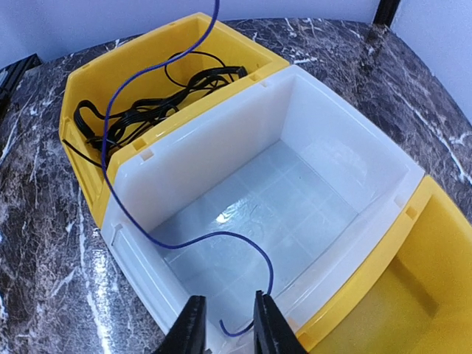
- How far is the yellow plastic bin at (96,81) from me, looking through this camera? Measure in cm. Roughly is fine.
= 19
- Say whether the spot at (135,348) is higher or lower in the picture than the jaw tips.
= Lower
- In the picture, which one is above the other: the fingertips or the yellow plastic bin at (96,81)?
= The yellow plastic bin at (96,81)
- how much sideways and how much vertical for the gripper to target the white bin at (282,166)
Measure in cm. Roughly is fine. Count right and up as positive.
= (5, 0)
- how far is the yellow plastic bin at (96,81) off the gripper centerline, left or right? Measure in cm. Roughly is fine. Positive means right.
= -12
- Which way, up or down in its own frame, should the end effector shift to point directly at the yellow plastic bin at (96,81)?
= up
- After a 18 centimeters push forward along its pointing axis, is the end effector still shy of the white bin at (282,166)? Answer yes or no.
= No
